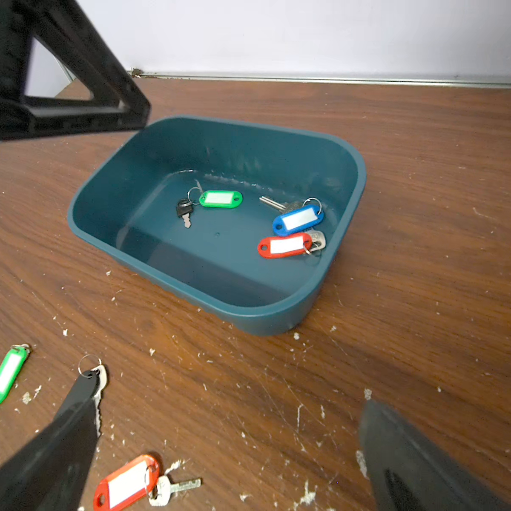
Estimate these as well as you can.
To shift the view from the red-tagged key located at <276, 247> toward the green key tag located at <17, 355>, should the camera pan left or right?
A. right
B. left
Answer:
B.
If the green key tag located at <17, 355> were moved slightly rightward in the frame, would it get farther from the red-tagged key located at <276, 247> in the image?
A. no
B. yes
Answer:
A.
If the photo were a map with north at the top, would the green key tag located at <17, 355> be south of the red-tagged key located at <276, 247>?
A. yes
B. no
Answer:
A.
